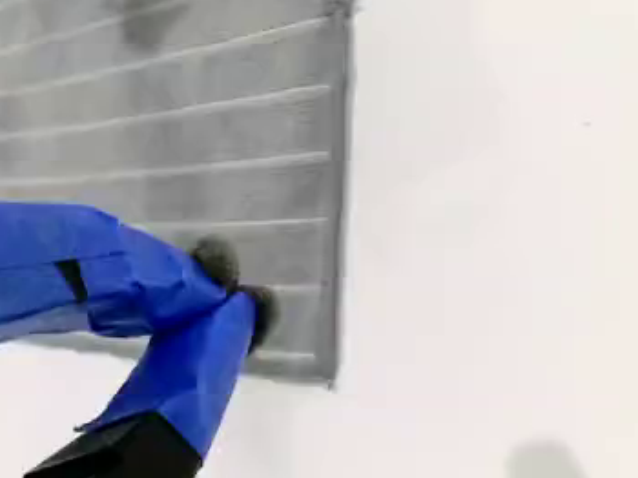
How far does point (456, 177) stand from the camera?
0.811 ft

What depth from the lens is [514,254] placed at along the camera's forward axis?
0.235 meters

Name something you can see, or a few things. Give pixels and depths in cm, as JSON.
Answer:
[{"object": "towel", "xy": [174, 55], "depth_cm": 32.5}]

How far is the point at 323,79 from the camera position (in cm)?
27.8

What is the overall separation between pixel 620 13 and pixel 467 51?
45 mm

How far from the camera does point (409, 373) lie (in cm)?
25.3

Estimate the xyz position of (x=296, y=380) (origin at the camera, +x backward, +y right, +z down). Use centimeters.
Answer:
(-27.7, -0.8, 4.7)

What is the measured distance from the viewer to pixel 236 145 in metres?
0.299

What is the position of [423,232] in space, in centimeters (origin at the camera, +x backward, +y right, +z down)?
(-25.3, 3.2, -0.2)

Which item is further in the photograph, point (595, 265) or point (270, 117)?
point (270, 117)

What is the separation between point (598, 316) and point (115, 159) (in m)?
0.208

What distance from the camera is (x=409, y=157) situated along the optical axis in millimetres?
258

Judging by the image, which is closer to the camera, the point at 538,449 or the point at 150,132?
the point at 538,449

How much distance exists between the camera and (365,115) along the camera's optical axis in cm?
27.0

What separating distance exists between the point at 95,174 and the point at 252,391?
123 millimetres

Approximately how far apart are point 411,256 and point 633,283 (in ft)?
0.220

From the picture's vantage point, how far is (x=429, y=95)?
0.836 feet
